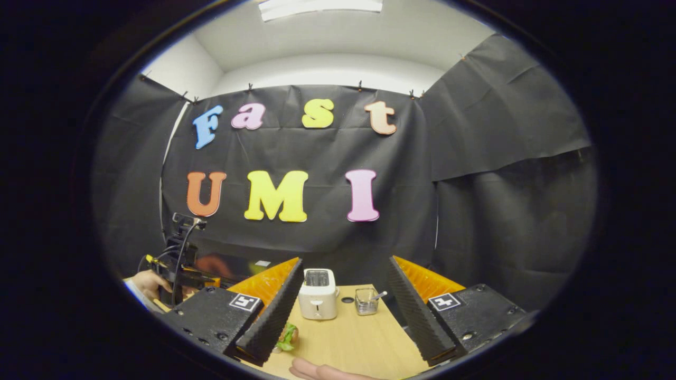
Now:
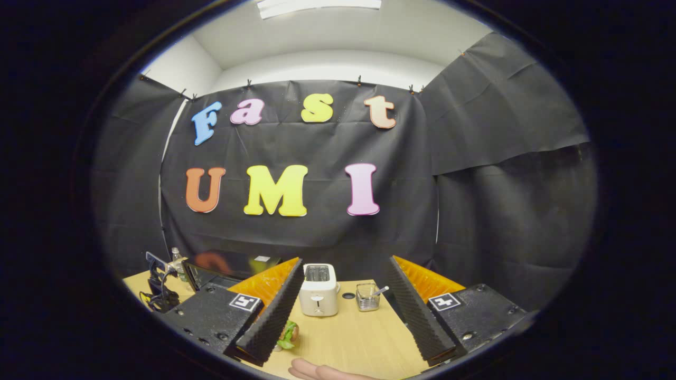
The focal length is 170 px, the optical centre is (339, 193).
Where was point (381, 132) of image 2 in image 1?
[381, 138]
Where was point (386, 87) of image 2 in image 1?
[387, 92]
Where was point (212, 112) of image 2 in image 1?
[213, 115]
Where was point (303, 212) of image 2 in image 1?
[303, 218]
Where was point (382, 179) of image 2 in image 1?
[382, 185]
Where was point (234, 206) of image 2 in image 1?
[234, 210]
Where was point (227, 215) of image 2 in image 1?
[228, 219]
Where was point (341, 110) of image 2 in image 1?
[342, 115]
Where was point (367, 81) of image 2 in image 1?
[368, 86]
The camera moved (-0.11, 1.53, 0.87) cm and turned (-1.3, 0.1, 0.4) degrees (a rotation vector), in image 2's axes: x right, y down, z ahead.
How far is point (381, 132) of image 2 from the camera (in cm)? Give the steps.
In image 1: (381, 138)
Lens distortion: too large to triangulate
Depth by eye ~ 94.6 cm
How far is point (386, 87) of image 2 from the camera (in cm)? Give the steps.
In image 1: (387, 92)
Lens distortion: too large to triangulate
Depth by eye ~ 99.6 cm
